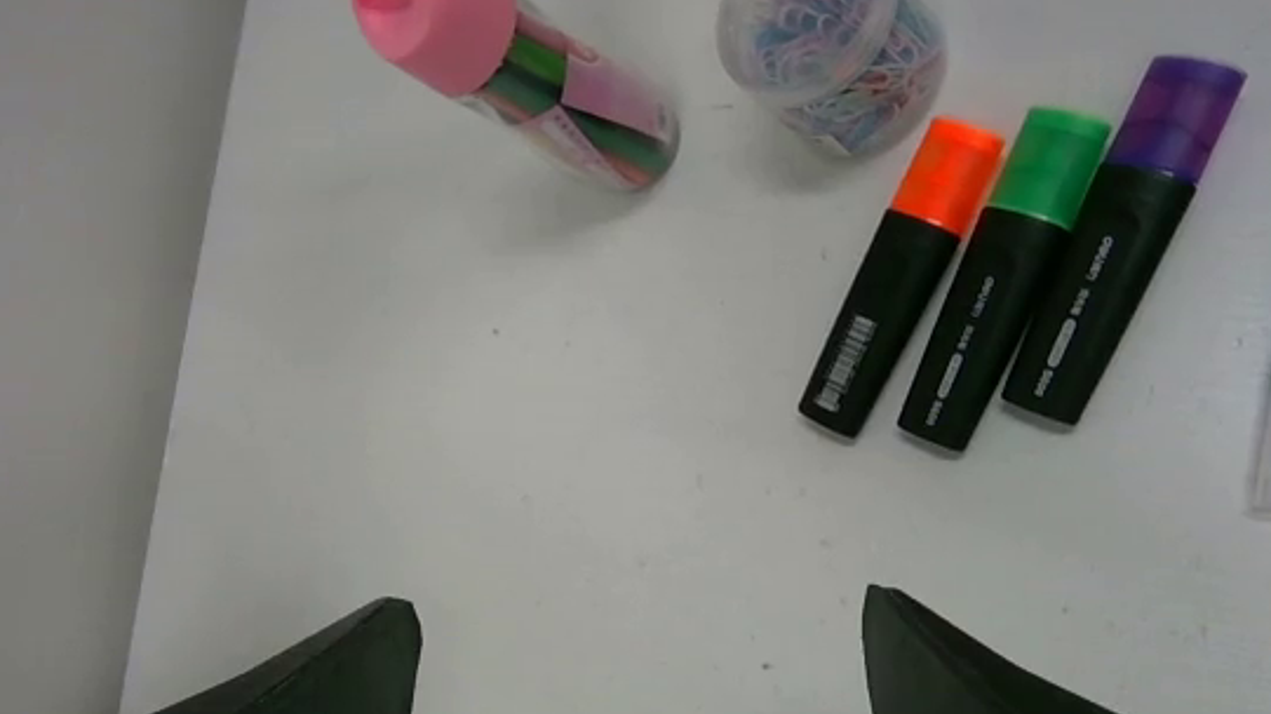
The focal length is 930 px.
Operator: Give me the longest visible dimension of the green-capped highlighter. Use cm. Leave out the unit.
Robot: 10.2
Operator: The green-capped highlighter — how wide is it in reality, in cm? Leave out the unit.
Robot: 2.5
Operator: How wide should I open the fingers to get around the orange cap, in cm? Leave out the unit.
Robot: 2.4
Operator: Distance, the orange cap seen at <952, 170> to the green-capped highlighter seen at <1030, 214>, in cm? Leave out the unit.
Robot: 3.0
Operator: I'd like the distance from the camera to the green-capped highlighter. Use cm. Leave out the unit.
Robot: 26.9
